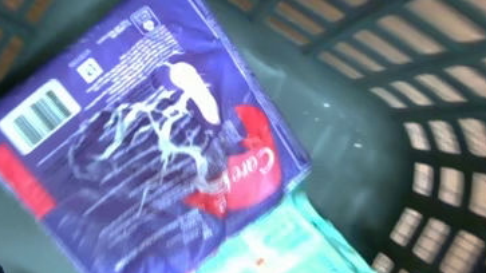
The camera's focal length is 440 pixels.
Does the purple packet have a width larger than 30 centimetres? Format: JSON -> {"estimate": false}
